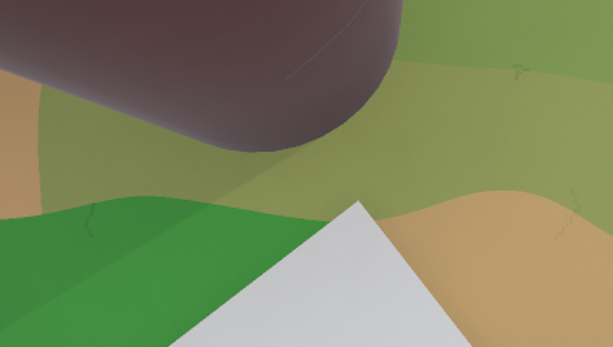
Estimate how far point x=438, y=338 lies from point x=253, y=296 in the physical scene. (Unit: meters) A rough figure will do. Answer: Approximately 0.03 meters.
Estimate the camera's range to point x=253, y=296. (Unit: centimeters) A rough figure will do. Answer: The depth is 13 centimeters.
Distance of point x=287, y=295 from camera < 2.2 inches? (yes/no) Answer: No.
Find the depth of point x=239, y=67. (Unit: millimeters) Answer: I'd say 79 millimeters.
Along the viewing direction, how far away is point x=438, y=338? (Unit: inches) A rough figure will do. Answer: About 5 inches.
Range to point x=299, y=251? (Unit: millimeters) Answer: Its depth is about 125 millimeters.
